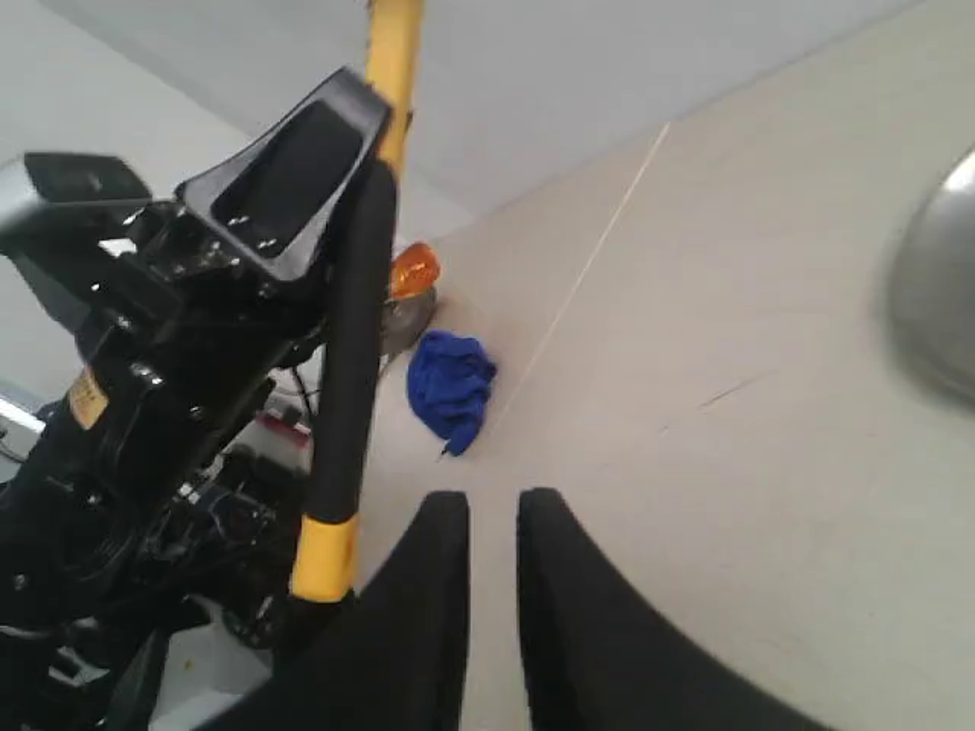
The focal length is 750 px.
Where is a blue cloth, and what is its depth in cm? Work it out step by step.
Pixel: (451, 372)
Edges: (435, 433), (460, 338)
Apparent size = sqrt((460 - 435)^2 + (433 - 338)^2) = 98 px
Physical size: about 12.7 cm
Distance = focal length * physical size / apparent size = 750 * 12.7 / 98 = 97.2 cm
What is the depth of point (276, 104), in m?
1.594
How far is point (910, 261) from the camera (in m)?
0.411
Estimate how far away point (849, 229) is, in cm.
49.7
